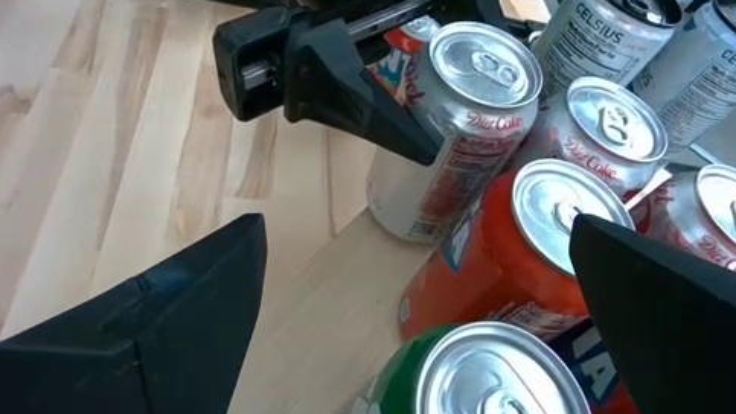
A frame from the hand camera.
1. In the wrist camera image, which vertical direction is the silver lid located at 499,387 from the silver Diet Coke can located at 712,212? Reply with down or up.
Down.
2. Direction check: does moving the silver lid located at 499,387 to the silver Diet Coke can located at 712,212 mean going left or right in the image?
Right.
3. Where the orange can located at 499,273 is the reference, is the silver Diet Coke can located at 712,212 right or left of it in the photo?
Right.
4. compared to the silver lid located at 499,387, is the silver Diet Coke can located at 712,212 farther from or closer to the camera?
Farther.
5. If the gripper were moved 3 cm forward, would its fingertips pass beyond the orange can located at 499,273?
No.
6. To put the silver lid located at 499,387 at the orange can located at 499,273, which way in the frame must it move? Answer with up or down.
Up.
